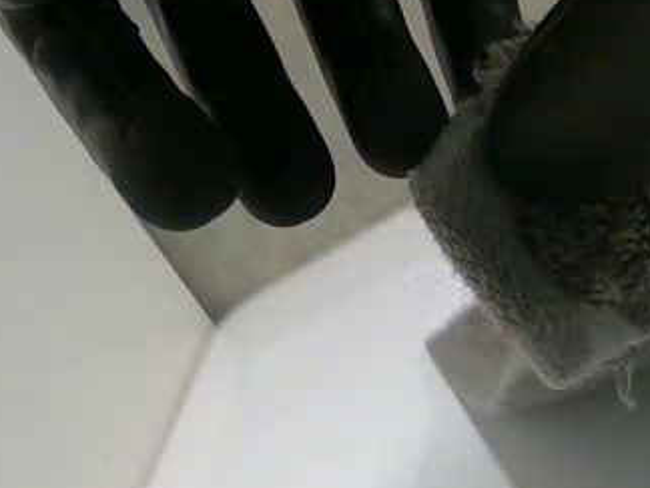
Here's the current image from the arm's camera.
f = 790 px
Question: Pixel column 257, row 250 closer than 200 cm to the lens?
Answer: yes

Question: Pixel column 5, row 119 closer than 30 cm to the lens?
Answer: no

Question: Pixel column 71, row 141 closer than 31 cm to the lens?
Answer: no

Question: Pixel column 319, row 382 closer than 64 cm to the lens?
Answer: yes

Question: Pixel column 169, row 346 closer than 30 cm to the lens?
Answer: no

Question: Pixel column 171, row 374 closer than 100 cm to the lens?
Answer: yes

